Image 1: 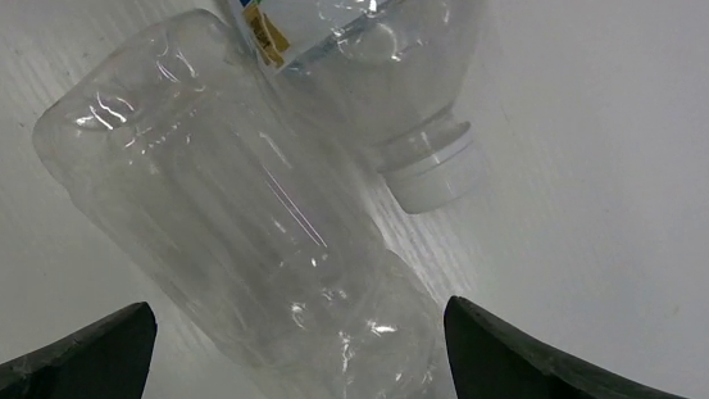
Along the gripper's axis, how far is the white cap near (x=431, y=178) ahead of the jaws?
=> Approximately 3.2 cm.
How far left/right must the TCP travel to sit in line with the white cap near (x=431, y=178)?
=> 4.0 cm to the right, approximately.
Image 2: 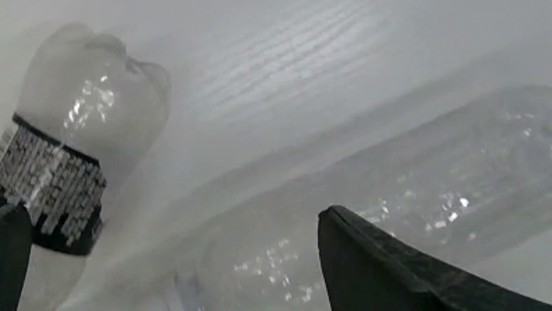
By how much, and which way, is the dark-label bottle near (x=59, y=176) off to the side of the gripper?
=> 4.6 cm to the left, roughly.
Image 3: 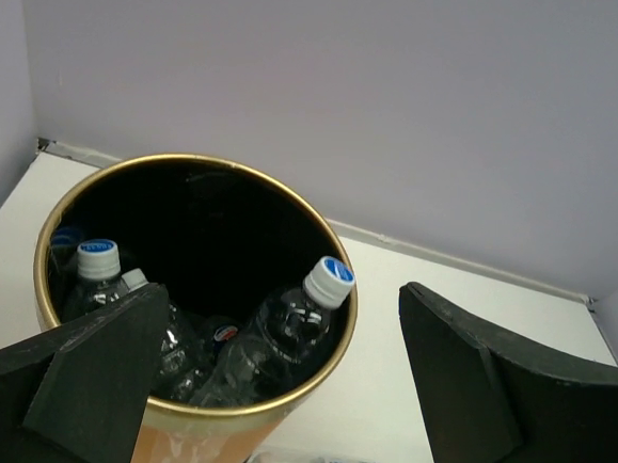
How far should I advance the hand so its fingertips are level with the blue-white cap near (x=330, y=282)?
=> 7.6 cm ahead.
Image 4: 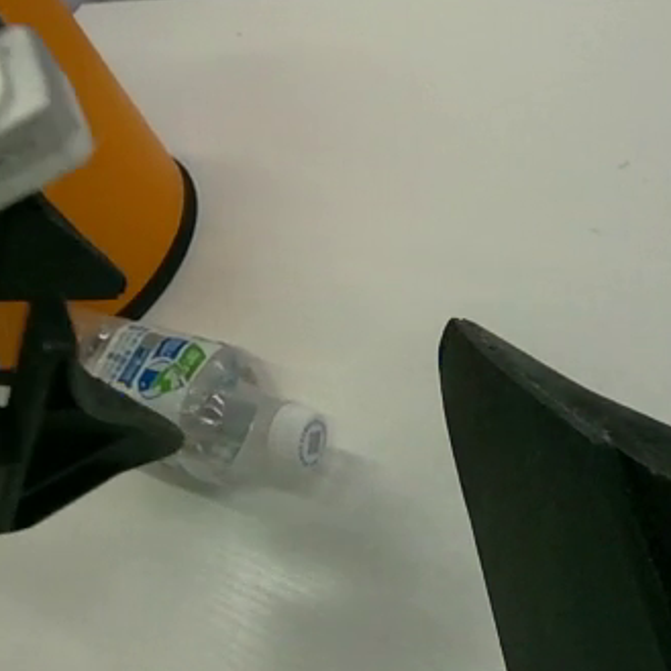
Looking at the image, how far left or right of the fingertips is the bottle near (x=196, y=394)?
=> Around 1.7 cm to the left.
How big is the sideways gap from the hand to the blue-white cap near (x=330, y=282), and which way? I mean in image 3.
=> Roughly 2.7 cm to the right.
